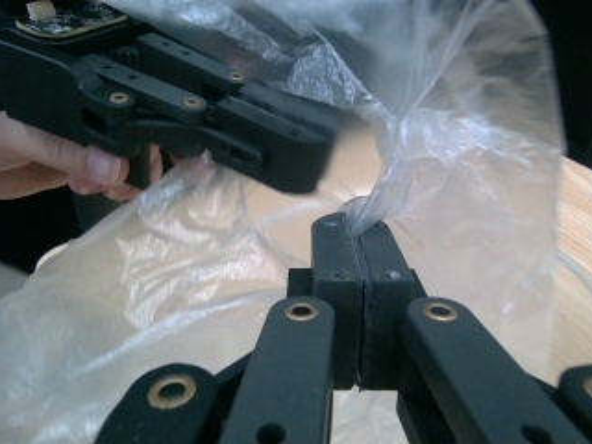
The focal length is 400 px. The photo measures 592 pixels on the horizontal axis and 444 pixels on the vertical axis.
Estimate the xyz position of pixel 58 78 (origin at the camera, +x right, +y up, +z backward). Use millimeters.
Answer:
(-79, 48, -137)

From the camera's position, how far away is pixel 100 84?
140 mm

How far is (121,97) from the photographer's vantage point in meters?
0.138

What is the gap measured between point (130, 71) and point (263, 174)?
2.60 inches

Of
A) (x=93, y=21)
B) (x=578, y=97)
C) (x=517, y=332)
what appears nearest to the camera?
(x=93, y=21)

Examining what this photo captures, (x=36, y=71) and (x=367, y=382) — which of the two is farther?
(x=36, y=71)

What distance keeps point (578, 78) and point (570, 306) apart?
1191 mm

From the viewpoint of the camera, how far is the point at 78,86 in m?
0.135

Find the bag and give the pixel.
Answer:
[457,119]

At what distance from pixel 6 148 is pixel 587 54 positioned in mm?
1421

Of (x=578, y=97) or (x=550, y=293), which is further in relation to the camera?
(x=578, y=97)

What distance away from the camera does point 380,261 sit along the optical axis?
3.27 inches

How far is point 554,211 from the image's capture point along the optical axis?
1.220 feet

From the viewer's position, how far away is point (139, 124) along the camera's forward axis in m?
0.138

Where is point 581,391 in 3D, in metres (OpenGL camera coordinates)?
(0.038, -0.022, -0.051)

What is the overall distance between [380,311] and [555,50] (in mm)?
1440

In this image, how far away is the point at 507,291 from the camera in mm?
316

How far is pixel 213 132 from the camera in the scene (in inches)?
5.44
